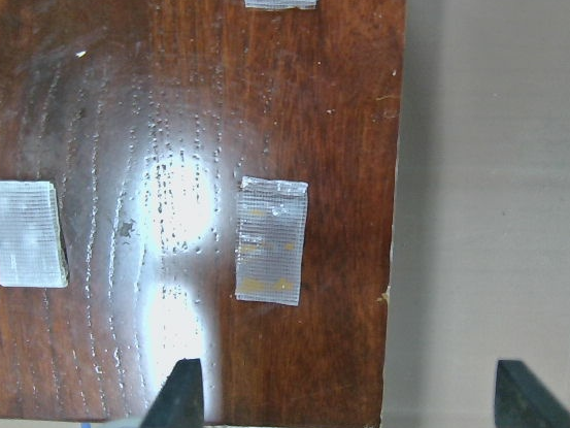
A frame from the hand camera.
What's the z-distance of the spot at pixel 190,39 from the camera?

8.3 in

What's the z-distance of the glossy dark-brown wooden cabinet seen at 185,175 from the camera?

8.8 in

What's the z-distance of the spot at pixel 300,69 from the camera?

8.3 in

What's the z-distance of the spot at pixel 513,18 from the camera?

15.4 in

What's the z-distance of the spot at pixel 192,400 from the camera?

5.3 in

What's the z-distance of the spot at pixel 313,160 from the camera?

8.6 in

Need depth of the spot at pixel 547,217 from the camera.

16.5 in

Where along the depth axis is the spot at pixel 323,354, counting from the camera?

9.3 in

